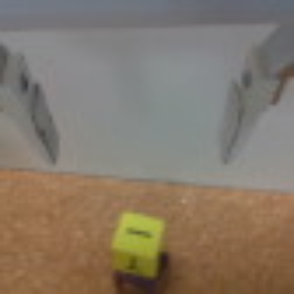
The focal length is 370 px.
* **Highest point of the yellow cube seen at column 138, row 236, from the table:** 7.0 cm
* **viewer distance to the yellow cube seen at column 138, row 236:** 27.9 cm
